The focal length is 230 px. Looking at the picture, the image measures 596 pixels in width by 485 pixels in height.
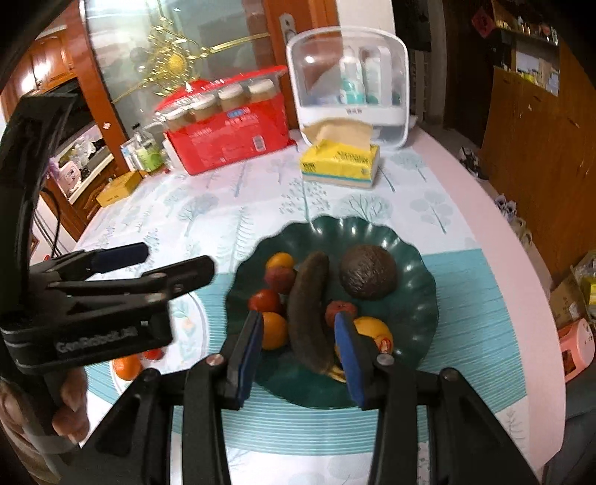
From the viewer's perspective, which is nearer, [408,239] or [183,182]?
[408,239]

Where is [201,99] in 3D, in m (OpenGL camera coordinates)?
(-0.220, 0.352, -0.388)

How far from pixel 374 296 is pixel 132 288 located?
20.6cm

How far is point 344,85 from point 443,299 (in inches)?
18.26

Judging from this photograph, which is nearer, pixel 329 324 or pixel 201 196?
pixel 329 324

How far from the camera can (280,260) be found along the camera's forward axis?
0.27 meters

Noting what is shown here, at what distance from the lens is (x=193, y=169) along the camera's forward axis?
0.52 m

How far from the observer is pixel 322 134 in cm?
36.2

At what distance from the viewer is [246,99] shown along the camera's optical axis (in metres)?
0.41

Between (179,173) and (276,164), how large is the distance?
0.32 meters

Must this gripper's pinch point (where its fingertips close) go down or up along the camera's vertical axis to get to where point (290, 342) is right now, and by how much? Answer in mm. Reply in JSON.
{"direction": "down", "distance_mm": 46}

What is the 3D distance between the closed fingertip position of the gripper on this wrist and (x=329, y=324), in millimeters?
99

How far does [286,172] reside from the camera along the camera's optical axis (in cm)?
45.5

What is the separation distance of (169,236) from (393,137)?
20.89 inches

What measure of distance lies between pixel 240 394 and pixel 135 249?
0.541ft

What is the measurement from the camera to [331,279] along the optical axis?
27.4cm

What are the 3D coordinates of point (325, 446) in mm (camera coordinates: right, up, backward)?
(26, -184, -163)

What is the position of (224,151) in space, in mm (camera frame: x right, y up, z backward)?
(-181, 256, -494)

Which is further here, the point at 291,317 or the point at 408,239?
the point at 408,239

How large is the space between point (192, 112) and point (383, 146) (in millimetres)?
452

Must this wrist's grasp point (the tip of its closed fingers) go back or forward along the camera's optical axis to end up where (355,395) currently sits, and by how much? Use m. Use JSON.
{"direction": "back", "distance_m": 0.057}

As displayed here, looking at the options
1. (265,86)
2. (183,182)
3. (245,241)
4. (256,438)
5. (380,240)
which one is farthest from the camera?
(183,182)

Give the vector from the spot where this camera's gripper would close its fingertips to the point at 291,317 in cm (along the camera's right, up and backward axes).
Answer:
(-0.8, -2.3, -8.8)

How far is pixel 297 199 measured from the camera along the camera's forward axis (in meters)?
0.39

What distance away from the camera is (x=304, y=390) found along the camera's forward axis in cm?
18.9

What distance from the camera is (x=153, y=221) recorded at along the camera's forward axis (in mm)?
440

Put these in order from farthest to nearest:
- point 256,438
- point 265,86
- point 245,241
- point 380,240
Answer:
1. point 265,86
2. point 245,241
3. point 380,240
4. point 256,438
